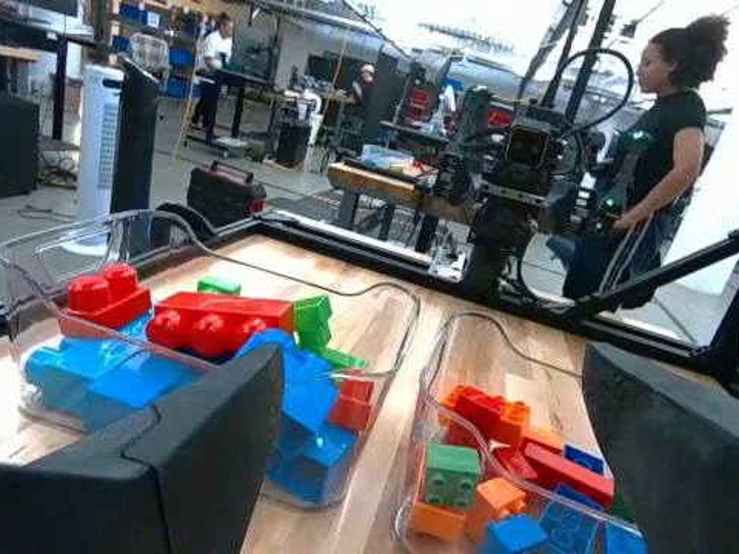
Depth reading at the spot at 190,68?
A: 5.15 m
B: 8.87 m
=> A: 5.15 m
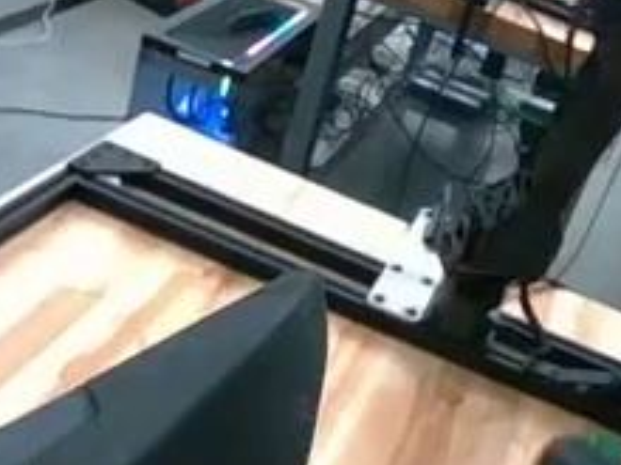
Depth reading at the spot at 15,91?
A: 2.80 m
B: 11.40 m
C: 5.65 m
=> A: 2.80 m
